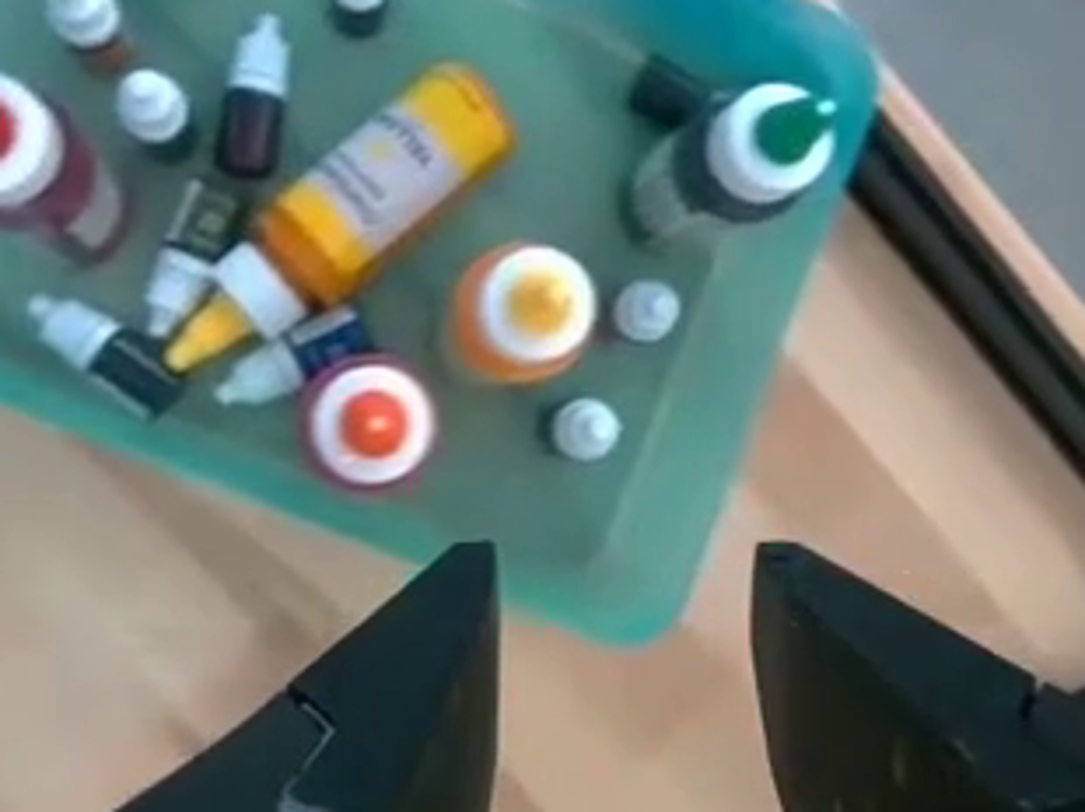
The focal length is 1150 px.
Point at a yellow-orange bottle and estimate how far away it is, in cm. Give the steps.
Location: (432, 141)
Edges: (176, 370), (489, 89)
Apparent span = sqrt((489 - 176)^2 + (370 - 89)^2) = 421 px
Actual span: about 12.3 cm
Distance = focal length * actual span / apparent span = 1150 * 12.3 / 421 = 33.6 cm
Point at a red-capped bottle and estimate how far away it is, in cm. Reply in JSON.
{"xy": [12, 166], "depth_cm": 24.9}
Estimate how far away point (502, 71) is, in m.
0.370
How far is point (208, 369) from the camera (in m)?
0.350
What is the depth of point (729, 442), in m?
0.316
